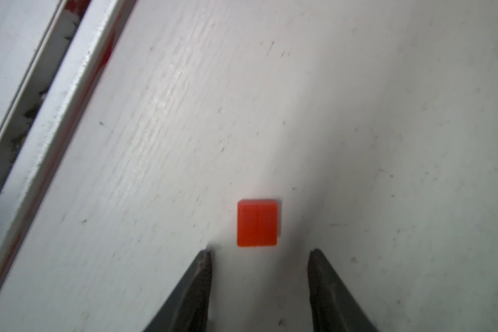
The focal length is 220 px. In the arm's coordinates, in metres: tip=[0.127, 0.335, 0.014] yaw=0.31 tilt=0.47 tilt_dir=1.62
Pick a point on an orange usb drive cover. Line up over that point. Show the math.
Orange usb drive cover: pixel (256, 223)
Going straight down, the gripper lands at: (260, 255)
Offset right in the image ≈ -0.003 m
Offset up in the image ≈ 0.015 m
Image right, in the arm's axes = (cos(yaw), sin(yaw)) = (cos(0.31), sin(0.31)) = (0.952, 0.305)
Image up, in the arm's axes = (-sin(yaw), cos(yaw)) = (-0.305, 0.952)
Move = offset right × image right + offset up × image up = -0.003 × (0.952, 0.305) + 0.015 × (-0.305, 0.952) = (-0.007, 0.013) m
Target = tip + move = (0.127, 0.335) + (-0.007, 0.013) = (0.120, 0.348) m
Length of the move = √((-0.007)² + 0.013²) = 0.015 m
Lined up to begin with (within 0.02 m)? 0.015 < 0.02, so yes
